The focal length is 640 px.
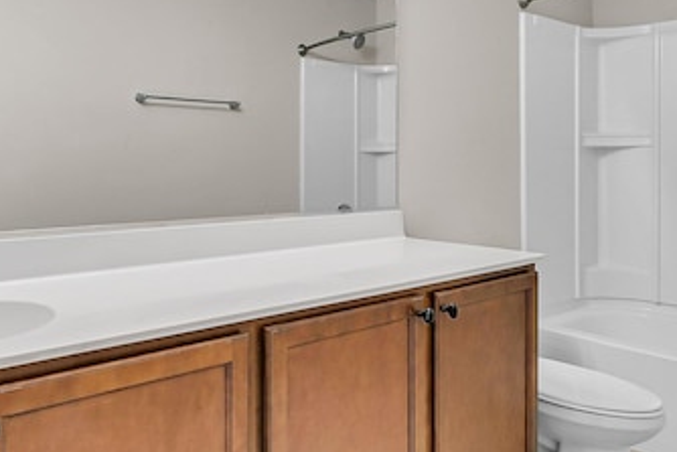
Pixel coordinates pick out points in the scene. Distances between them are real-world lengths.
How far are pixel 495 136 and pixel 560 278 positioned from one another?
2.73ft

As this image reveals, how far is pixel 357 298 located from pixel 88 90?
2.83ft

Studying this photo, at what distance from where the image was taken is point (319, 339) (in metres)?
1.37

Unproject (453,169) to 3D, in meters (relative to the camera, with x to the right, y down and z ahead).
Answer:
(0.45, -0.23, 2.66)

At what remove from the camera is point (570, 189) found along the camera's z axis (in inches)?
130

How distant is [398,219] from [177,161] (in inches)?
37.1

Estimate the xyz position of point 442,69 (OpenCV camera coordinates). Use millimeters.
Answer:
(404, -622, 2576)

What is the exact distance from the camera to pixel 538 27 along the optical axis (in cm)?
306

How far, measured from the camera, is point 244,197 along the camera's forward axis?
1.92 meters

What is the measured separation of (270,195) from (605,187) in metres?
2.16

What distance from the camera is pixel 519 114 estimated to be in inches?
117

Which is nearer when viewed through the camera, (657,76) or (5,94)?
(5,94)

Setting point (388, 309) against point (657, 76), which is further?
point (657, 76)

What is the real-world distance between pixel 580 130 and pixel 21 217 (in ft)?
9.03

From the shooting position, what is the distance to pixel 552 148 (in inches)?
125

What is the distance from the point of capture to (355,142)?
2252 millimetres

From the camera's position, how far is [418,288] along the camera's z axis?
1.61 metres

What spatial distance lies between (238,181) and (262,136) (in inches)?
6.5

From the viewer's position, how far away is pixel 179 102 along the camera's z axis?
1752 mm

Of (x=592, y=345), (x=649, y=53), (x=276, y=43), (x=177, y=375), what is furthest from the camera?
(x=649, y=53)

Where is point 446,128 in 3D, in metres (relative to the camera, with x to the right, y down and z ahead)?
(0.42, -0.39, 2.62)

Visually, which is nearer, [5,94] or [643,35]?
[5,94]

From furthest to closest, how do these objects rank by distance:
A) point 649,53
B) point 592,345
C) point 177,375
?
point 649,53 → point 592,345 → point 177,375
